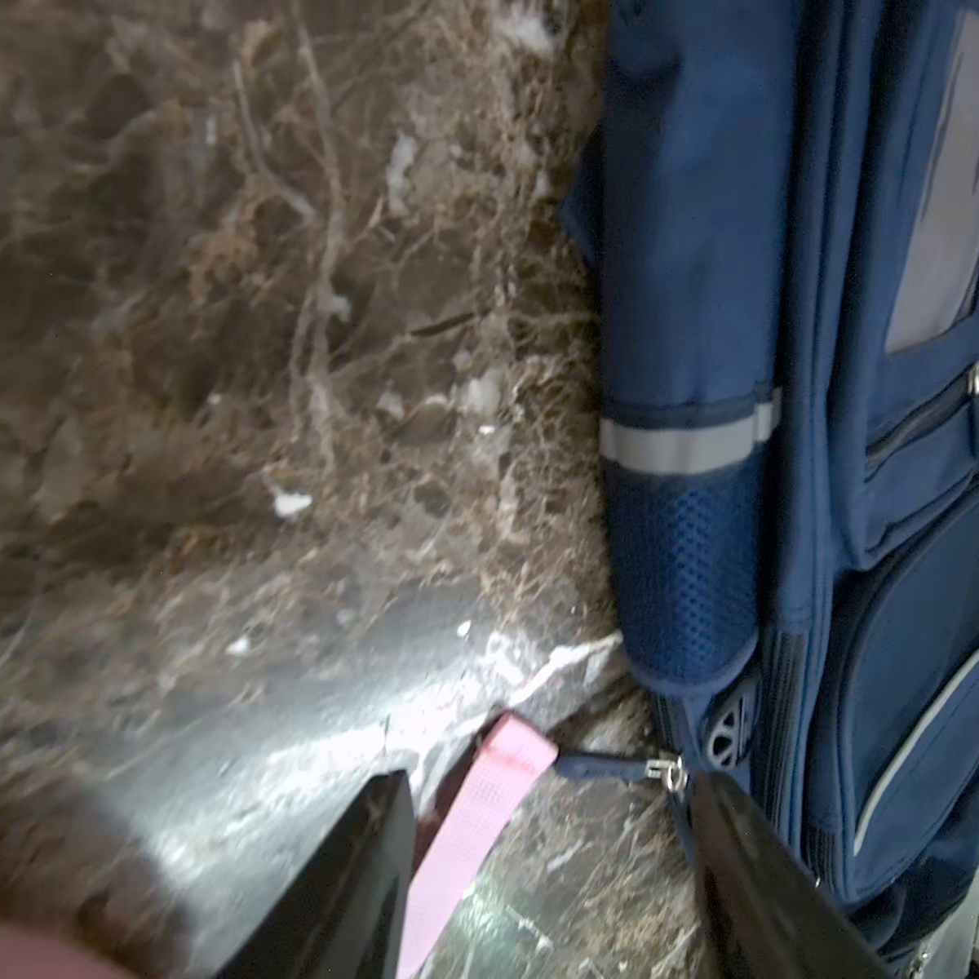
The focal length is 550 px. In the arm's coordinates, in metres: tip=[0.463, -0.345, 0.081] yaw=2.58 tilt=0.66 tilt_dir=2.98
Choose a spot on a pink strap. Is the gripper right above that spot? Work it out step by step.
Pink strap: pixel (476, 815)
Going straight down, the gripper lands at: (416, 647)
Gap right in the image ≈ 0.015 m
Gap up in the image ≈ -0.056 m
Image right, in the arm's axes = (cos(yaw), sin(yaw)) = (cos(2.58), sin(2.58)) = (-0.846, 0.533)
Image up, in the arm's axes = (-sin(yaw), cos(yaw)) = (-0.533, -0.846)
Move = gap right × image right + gap up × image up = 0.015 × (-0.846, 0.533) + (-0.056) × (-0.533, -0.846) = (0.017, 0.055) m
New position = tip + move = (0.463, -0.345) + (0.017, 0.055) = (0.480, -0.290) m
Distance to move = √(0.017² + 0.055²) = 0.058 m
Lined up (within 0.02 m)? 0.058 ≥ 0.02, so no
